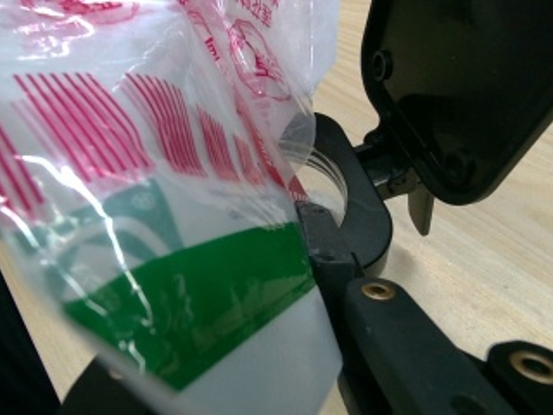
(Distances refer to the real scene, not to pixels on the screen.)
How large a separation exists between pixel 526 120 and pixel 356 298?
0.172 ft

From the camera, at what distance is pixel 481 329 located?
17.5 cm

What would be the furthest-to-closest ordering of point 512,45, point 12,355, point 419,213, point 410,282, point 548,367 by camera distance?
point 12,355 > point 410,282 > point 419,213 > point 512,45 > point 548,367

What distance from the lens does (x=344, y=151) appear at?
14.0 cm

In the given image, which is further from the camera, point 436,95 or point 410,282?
point 410,282

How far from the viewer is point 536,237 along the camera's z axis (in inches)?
7.67

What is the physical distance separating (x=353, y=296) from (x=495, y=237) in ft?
0.526

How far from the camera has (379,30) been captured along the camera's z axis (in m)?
0.130

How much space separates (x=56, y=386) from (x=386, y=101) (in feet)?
0.681

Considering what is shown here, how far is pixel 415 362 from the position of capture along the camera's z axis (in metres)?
0.056

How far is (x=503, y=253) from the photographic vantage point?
193 mm

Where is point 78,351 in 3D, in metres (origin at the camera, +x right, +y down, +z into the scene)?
(-0.107, 0.078, 0.197)

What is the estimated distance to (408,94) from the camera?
0.404ft

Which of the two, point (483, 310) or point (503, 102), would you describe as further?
point (483, 310)

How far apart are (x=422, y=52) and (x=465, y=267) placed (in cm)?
12.2

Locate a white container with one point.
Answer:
[239,355]

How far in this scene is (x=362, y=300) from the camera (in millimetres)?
70

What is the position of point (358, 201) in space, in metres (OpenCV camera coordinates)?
(0.027, -0.002, 0.127)
